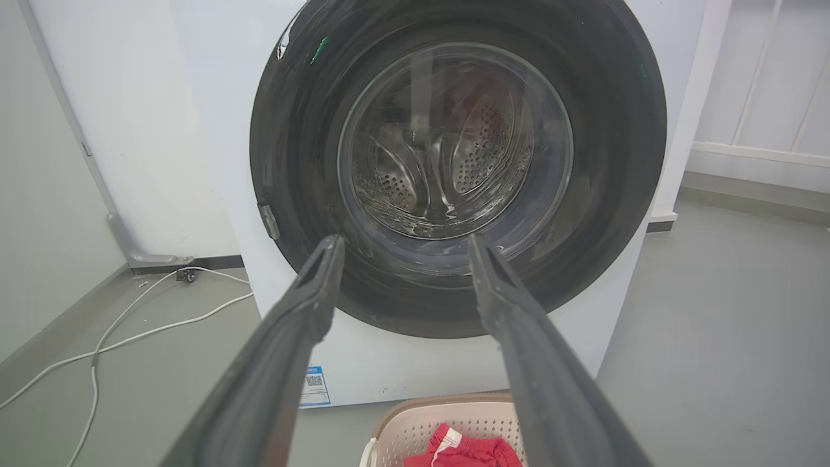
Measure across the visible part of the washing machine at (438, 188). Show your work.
Actual size ≈ 54.7 cm
Opposite edges: (228, 209), (661, 167)
Apparent size = √((661 - 228)² + (209 - 167)²) = 435 px
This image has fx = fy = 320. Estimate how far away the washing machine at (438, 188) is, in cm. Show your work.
Depth = focal length · actual size / apparent size = 320 · 54.7 / 435 = 40.2 cm
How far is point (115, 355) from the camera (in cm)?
80.5
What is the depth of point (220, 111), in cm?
36.6
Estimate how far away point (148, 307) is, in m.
0.974
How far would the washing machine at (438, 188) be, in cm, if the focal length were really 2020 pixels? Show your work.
Depth = focal length · actual size / apparent size = 2020 · 54.7 / 435 = 254.0 cm
